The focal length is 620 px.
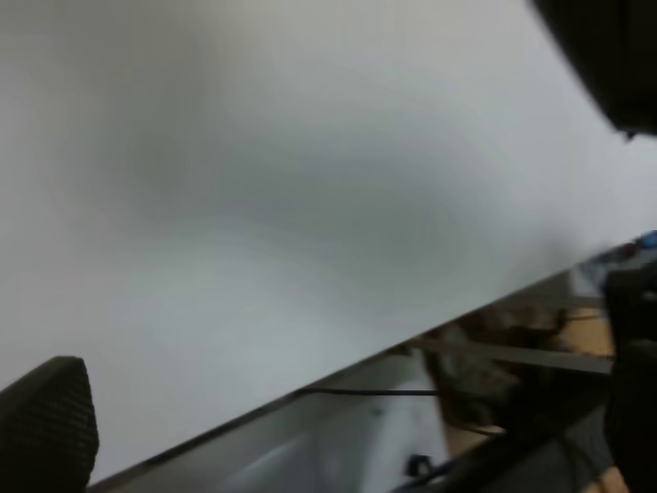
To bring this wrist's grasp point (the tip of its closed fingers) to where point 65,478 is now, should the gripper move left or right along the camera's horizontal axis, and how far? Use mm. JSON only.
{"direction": "left", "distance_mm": 50}

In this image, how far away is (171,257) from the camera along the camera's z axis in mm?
326

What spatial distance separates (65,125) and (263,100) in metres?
0.111

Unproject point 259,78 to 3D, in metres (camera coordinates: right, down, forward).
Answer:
(-0.042, -0.097, 0.361)

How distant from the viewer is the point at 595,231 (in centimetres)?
55.6

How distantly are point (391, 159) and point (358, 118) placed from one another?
1.42 inches

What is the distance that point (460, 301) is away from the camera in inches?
17.74

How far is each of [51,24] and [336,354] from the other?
0.770 feet

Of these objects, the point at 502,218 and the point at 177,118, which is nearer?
the point at 177,118

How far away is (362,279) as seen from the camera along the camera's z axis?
40.0 cm

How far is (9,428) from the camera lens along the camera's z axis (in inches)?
3.67

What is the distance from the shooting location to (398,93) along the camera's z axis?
42.2cm

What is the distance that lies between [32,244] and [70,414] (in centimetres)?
20.0

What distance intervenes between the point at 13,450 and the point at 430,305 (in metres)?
0.358

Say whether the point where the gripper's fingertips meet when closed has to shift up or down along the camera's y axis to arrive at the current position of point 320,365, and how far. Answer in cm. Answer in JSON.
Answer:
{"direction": "down", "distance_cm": 4.3}

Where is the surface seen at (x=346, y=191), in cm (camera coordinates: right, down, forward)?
(0.9, -3.6, 39.5)

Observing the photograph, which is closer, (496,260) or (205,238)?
(205,238)

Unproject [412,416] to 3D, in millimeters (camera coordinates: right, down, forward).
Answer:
(74, 155, 576)

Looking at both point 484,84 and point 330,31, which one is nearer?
point 330,31

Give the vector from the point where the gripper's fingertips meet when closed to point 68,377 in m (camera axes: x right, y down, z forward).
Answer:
(-0.050, -0.005, -0.009)

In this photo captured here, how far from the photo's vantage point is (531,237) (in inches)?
19.77

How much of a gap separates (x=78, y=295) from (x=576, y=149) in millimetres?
424

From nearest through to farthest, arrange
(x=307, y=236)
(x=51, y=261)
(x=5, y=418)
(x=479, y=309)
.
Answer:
(x=5, y=418), (x=51, y=261), (x=307, y=236), (x=479, y=309)

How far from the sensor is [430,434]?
59.0 cm

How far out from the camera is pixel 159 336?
320 mm

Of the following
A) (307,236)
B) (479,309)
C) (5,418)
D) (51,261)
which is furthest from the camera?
(479,309)

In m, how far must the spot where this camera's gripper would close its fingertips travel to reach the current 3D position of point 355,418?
0.433
